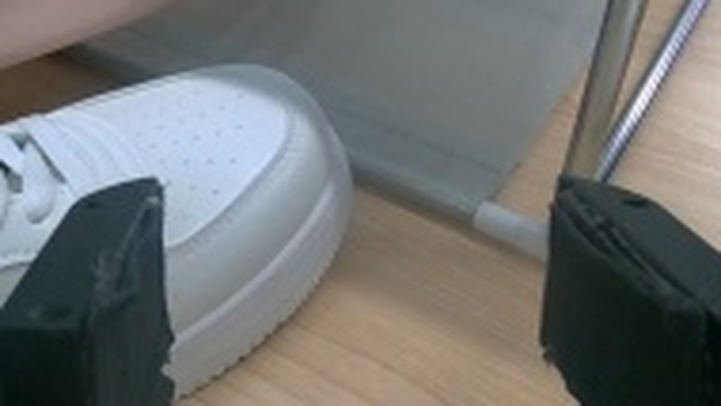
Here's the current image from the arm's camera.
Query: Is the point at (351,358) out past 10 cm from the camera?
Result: yes
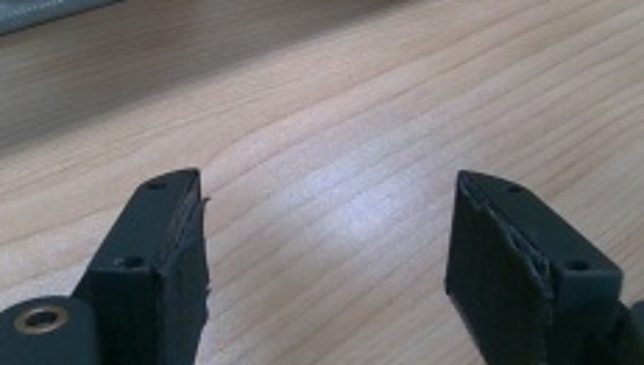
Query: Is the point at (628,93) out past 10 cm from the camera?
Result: yes
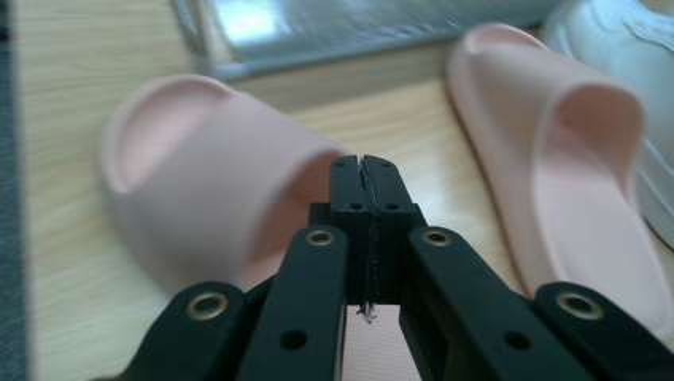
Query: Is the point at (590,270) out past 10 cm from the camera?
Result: yes
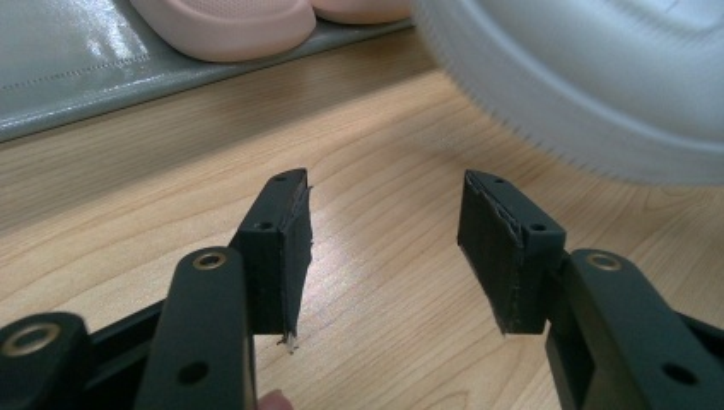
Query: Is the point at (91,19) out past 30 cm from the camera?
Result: no
